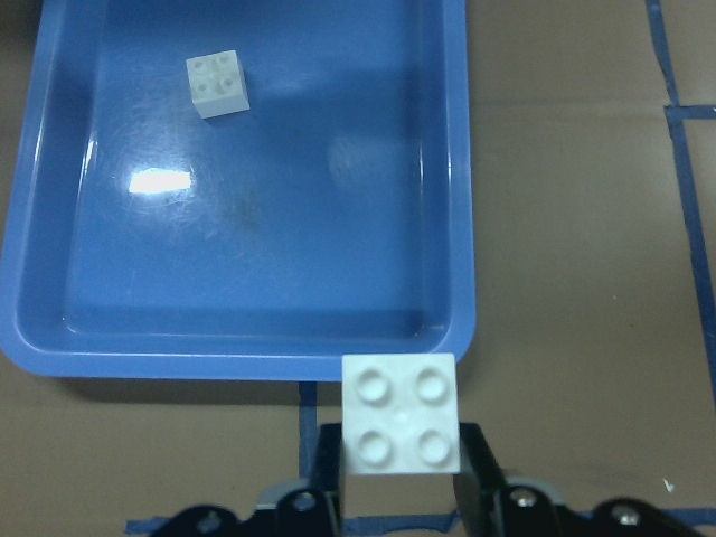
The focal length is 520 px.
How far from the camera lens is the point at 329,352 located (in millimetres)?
282

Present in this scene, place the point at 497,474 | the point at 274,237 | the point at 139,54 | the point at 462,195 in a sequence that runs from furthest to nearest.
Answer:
the point at 139,54 > the point at 274,237 > the point at 462,195 > the point at 497,474

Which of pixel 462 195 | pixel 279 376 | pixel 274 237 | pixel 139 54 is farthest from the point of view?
pixel 139 54

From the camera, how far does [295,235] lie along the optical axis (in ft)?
1.048

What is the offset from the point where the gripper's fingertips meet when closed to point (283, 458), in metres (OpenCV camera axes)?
(-0.057, 0.050, 0.134)

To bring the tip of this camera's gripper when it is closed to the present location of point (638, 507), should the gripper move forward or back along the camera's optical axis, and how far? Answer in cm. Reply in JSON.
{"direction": "back", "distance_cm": 5.5}

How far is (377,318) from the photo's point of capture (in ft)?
1.010

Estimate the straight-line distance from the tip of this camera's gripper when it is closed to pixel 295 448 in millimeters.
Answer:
150

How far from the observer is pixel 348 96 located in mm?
340

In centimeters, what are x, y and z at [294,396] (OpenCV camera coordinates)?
(-4.1, 7.6, 30.0)

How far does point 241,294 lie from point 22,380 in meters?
0.137

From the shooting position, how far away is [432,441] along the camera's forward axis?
0.141 m

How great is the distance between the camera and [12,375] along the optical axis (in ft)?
1.001

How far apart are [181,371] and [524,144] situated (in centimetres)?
24.7

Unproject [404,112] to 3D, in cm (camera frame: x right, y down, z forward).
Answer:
(2.6, -9.9, 33.6)

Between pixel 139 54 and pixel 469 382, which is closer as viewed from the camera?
pixel 469 382

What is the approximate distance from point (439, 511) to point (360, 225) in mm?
171

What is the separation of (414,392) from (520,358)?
0.585 ft

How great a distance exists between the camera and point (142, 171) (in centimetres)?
33.0

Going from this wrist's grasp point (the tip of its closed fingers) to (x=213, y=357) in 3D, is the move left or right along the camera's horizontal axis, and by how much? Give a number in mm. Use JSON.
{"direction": "left", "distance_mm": 92}

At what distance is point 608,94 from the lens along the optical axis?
339 millimetres

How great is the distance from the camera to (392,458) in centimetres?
14.0

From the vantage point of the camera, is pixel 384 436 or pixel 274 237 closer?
pixel 384 436

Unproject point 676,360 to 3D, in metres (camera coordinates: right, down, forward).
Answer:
(0.182, 0.056, 0.302)

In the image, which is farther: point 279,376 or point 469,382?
point 469,382

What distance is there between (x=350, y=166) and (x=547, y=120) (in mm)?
132

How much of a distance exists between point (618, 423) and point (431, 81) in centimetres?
23.4
